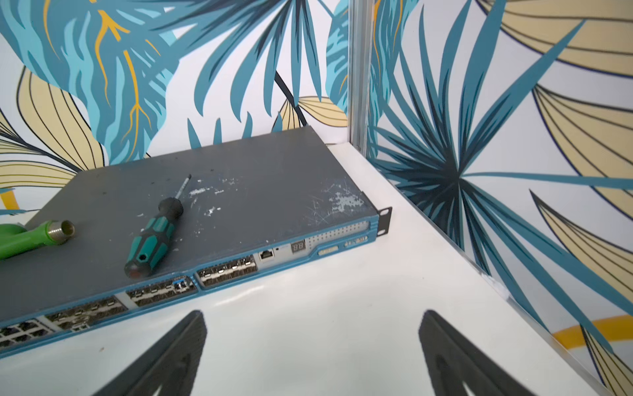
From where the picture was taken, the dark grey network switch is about 0.312 m away.
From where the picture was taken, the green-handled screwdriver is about 0.227 m away.
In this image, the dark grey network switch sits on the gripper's left.
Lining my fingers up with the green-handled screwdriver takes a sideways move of 0.159 m left.
